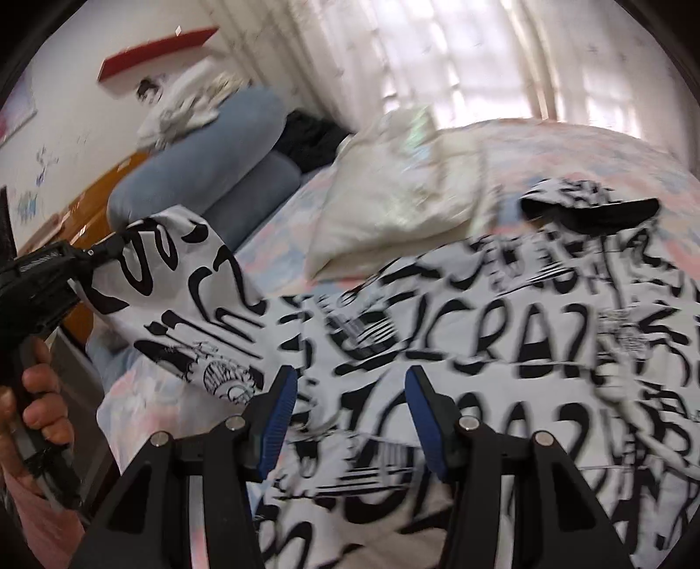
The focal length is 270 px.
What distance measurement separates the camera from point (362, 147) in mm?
414

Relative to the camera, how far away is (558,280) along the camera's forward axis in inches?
10.16

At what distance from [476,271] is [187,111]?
77.7cm

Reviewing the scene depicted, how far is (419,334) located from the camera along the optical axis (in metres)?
0.284

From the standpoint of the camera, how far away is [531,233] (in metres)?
0.307

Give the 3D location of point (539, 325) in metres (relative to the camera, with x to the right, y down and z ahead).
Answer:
(0.203, 0.027, 0.237)

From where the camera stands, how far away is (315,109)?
44.85 inches

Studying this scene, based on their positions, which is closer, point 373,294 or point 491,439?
point 491,439

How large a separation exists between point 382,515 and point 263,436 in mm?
165

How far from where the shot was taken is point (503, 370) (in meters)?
0.222

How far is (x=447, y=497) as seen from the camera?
15.5 cm

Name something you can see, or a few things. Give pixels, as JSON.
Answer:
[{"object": "bed", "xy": [568, 149]}]

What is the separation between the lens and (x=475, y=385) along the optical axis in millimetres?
221

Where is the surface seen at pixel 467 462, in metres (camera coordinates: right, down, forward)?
(0.033, 0.045, 0.060)

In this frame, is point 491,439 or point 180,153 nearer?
point 491,439

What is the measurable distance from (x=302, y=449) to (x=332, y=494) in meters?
0.055

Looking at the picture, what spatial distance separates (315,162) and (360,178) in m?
0.788
